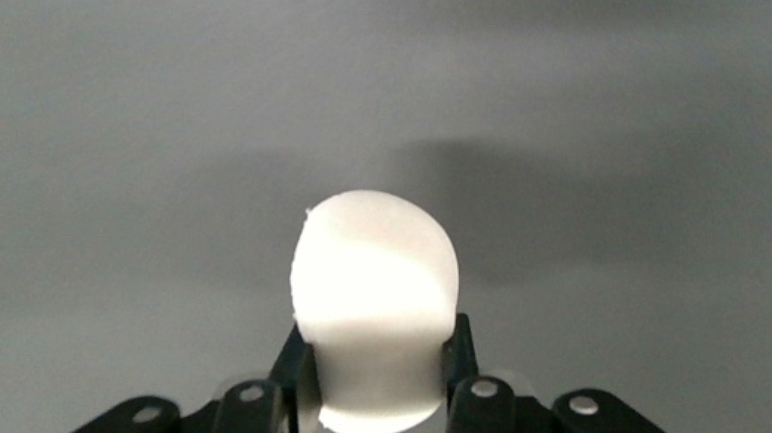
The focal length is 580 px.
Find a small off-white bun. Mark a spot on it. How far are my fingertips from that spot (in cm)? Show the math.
Where the fingertips would meet: pixel (384, 371), depth ≈ 16.4 cm
Small off-white bun: pixel (374, 275), depth ≈ 13.8 cm
Ahead = object depth - fingertip depth = 13.8 - 16.4 = -2.6 cm
Right of the fingertips ≈ -0.1 cm
Down from the fingertips ≈ -3.3 cm
Straight-line distance = √(ahead² + right² + down²) = √((-2.6)² + (-0.1)² + (-3.3)²) = 4.2 cm
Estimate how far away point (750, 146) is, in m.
0.209
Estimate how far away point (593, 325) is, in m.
0.252
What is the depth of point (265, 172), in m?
0.231
